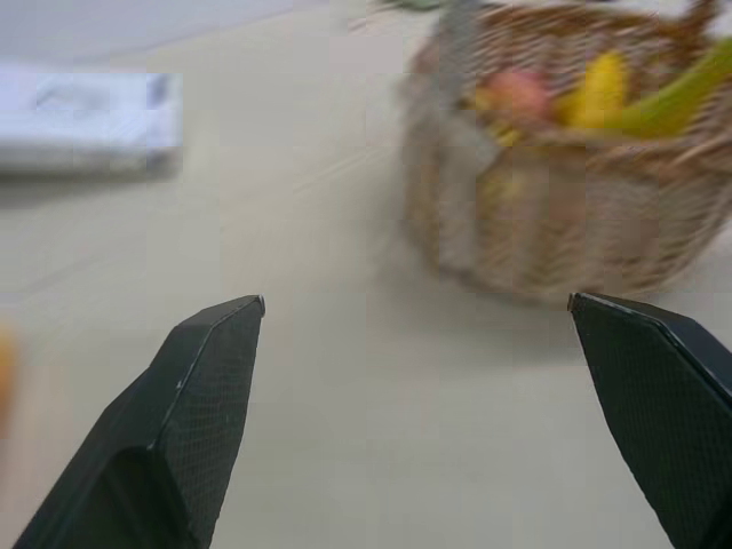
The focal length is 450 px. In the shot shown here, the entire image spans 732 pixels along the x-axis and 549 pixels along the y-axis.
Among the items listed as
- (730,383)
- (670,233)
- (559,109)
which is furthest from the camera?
(559,109)

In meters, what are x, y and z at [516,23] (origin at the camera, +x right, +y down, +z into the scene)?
(0.100, -0.168, 0.295)

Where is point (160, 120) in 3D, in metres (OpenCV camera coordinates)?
(-0.162, -0.124, 0.355)

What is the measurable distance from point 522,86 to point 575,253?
137mm

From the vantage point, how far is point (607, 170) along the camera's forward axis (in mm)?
189

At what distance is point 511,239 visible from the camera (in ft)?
0.77

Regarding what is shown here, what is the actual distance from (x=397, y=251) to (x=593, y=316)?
0.665ft

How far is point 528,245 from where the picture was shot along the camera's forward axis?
9.07 inches

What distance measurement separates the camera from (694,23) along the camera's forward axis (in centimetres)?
28.6

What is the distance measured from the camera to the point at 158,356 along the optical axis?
0.07 metres

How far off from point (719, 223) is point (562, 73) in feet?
0.58

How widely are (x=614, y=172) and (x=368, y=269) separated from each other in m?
0.14

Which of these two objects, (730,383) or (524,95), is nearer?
(730,383)

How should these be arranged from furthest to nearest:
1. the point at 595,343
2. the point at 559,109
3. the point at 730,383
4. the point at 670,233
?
1. the point at 559,109
2. the point at 670,233
3. the point at 595,343
4. the point at 730,383

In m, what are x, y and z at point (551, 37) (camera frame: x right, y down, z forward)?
(0.131, -0.169, 0.315)

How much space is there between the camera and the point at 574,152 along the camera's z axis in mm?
190

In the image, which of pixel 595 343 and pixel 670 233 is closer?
pixel 595 343

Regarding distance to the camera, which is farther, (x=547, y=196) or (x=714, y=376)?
(x=547, y=196)

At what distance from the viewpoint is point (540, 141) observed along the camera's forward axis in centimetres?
19.4

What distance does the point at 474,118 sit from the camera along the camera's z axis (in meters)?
0.21

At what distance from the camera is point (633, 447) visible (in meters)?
0.08

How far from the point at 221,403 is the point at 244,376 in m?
0.01
